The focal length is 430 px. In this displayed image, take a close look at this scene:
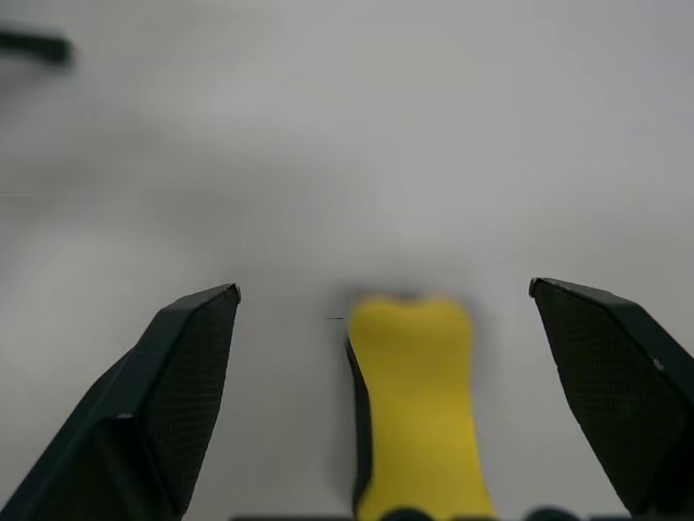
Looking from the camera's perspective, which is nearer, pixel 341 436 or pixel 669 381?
pixel 669 381

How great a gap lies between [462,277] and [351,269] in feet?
0.127

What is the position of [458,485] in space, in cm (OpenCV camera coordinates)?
(3.3, 6.3, 11.9)

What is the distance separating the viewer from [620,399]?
0.071 metres

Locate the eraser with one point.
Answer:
(418, 402)

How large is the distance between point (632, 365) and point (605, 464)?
2.0cm

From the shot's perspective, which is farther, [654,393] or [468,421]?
[468,421]

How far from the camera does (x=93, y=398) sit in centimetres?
6.1

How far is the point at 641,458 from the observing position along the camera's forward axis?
67 millimetres

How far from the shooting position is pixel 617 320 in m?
0.072

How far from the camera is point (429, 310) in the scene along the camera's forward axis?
14.2cm

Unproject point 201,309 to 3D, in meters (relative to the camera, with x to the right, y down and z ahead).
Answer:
(-0.025, 0.009, 0.077)

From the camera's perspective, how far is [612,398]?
0.241 ft

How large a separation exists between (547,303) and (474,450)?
0.053 metres

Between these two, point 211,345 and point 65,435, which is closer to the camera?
point 65,435

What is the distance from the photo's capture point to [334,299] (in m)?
0.145

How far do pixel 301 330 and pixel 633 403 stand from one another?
0.306 feet

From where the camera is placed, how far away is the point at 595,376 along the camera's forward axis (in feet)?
0.256
